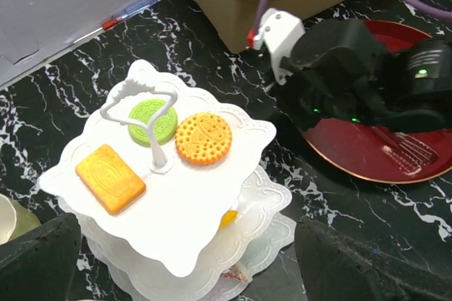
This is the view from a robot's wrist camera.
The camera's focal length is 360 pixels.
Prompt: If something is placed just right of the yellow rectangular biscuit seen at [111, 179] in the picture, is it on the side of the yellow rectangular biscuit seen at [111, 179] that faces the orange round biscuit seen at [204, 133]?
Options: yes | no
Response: yes

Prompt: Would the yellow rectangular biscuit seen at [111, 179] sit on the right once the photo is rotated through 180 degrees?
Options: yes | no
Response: yes

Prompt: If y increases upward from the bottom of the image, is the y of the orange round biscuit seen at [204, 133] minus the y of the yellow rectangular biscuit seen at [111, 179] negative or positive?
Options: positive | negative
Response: positive

